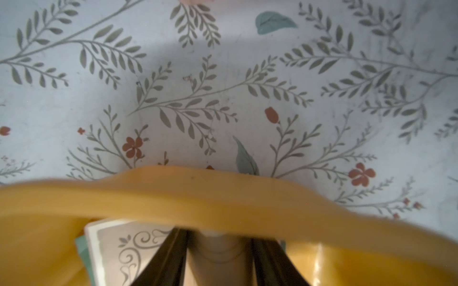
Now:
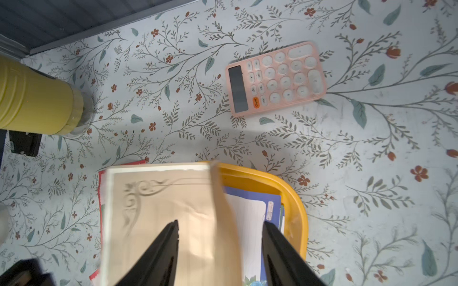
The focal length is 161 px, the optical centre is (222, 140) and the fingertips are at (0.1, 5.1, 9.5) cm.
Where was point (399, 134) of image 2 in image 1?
out of view
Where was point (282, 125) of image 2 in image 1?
[318, 36]
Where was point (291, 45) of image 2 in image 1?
out of view
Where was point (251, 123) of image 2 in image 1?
[234, 31]
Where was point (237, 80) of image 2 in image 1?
out of view
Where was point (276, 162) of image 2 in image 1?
[301, 136]
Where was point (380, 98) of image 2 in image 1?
out of view
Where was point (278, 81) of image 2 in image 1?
out of view
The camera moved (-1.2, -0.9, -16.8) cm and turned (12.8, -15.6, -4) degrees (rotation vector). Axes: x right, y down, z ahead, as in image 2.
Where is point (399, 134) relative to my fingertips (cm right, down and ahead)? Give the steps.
In image 1: out of view, so can't triangulate
Estimated depth ≈ 20.8 cm
Right of the camera ≈ 23.0 cm
Down from the camera ≈ -0.7 cm
Offset = (right, down, depth) - fingertips = (23.0, -0.7, 20.8) - (0.1, 5.1, 9.5) = (22.9, -5.8, 11.3) cm
If I closed now, would that point be between the fingertips? no
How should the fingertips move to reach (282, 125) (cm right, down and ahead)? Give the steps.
In image 1: (318, 36)
Lens distortion: small
Without the rotation = (318, 36) rotated by (-12.8, 15.6, 4) degrees = (380, 73)
Parallax in x = 380 - 282 = 98 px
Pixels from centre = 380 - 222 = 158 px
Depth = (focal length · move right - pixels from centre · move ahead) / parallax = (161 · (-1.2) - 158 · (-16.8)) / 98 = (-193.2 - (-2654.4)) / 98 = 2461.2 / 98 = 25.1 cm
Right of the camera = (x - centre x) · depth / focal length = (282 - 222) · 25.1 / 161 = 9.4 cm
Down from the camera = (y - centre y) · depth / focal length = (125 - 140) · 25.1 / 161 = -2.3 cm
Offset = (right, down, depth) - fingertips = (9.4, -2.3, 25.1) - (0.1, 5.1, 9.5) = (9.3, -7.4, 15.6) cm
If I closed now, would that point be between the fingertips? no
